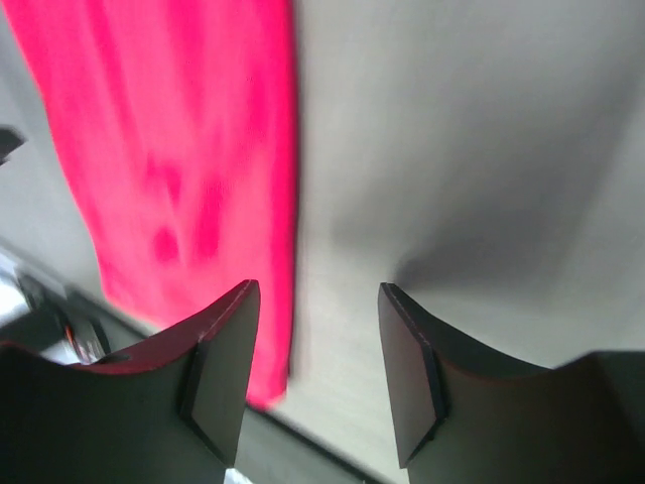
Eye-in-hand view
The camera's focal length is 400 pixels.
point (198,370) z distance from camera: 7.7 centimetres.
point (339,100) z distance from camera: 13.0 centimetres.
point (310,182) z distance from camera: 15.3 centimetres.
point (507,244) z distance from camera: 11.8 centimetres.
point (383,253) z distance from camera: 14.8 centimetres.
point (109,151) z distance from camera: 22.8 centimetres.
